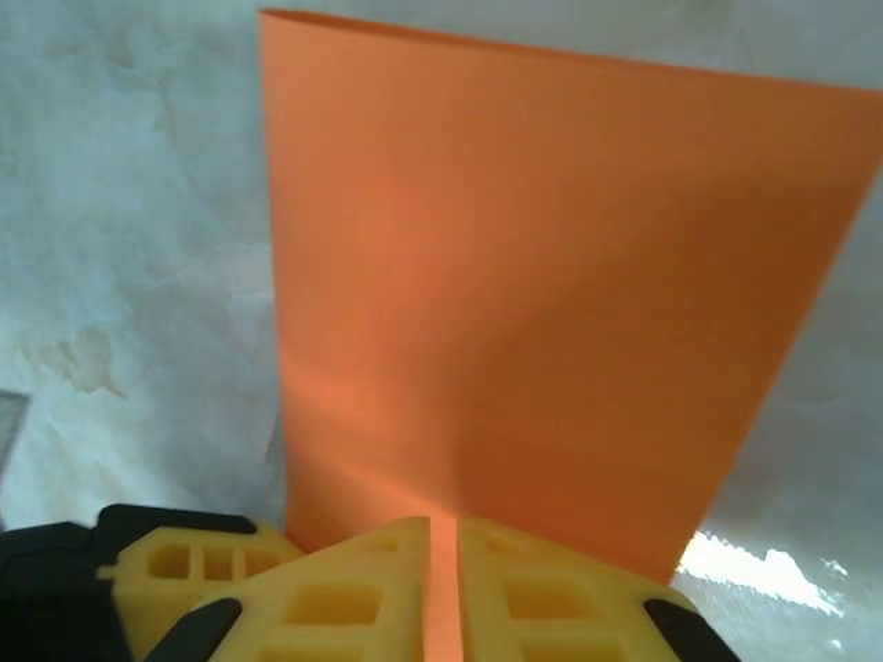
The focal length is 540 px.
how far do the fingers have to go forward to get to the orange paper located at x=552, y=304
~25 mm
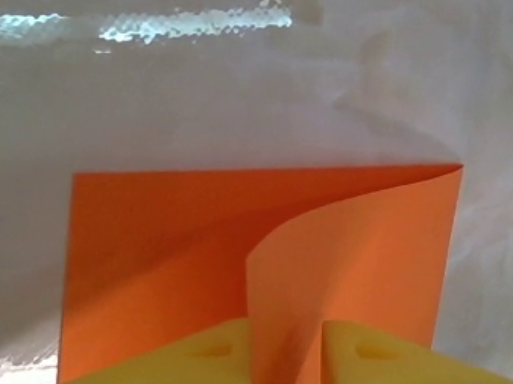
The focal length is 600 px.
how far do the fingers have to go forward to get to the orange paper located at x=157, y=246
~18 mm
